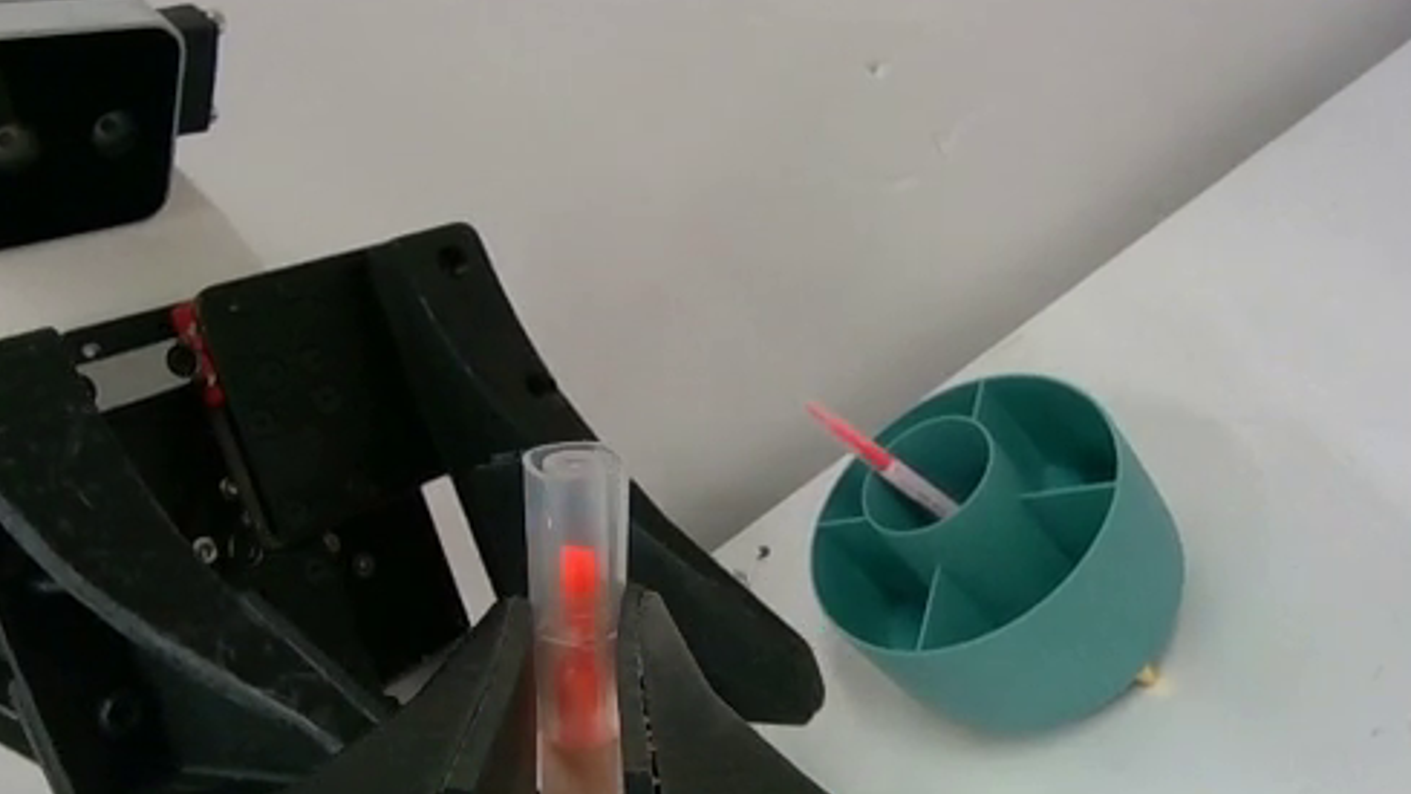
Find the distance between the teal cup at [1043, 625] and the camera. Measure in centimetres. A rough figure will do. around 44 cm
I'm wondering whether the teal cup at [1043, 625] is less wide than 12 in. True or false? true
